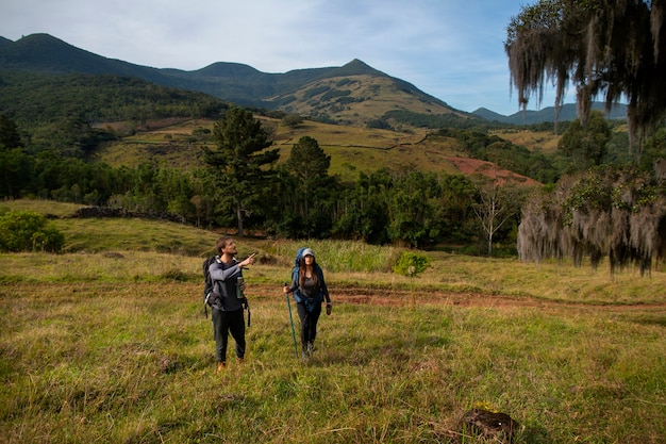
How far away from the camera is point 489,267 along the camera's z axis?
27344 mm

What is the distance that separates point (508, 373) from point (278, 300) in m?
7.14

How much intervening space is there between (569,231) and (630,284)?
38.6ft

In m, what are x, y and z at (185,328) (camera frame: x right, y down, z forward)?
(-2.75, 1.99, 7.17)

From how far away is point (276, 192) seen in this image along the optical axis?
5062 cm

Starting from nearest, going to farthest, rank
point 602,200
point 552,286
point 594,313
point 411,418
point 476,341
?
point 411,418
point 476,341
point 602,200
point 594,313
point 552,286

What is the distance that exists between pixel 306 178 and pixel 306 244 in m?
28.5

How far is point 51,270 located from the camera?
12.5 m

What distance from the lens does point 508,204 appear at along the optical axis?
144 ft

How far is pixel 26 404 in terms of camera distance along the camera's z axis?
3881mm

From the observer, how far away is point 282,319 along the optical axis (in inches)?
316

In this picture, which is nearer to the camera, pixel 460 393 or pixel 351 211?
pixel 460 393

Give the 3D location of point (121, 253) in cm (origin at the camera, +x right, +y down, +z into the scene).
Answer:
(-969, 147, 1761)

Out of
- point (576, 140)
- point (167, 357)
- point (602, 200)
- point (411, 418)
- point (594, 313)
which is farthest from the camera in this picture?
point (576, 140)

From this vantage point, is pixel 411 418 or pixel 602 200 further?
pixel 602 200

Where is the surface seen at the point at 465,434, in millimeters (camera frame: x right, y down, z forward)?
(1113, 1789, 3225)

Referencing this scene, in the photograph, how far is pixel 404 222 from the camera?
44750 mm

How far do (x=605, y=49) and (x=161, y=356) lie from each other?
963 centimetres

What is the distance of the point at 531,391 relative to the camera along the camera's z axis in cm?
450

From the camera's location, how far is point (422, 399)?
4066 millimetres

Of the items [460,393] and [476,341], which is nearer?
[460,393]

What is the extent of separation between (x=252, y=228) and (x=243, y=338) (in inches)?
1838

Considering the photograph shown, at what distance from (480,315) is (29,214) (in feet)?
69.8
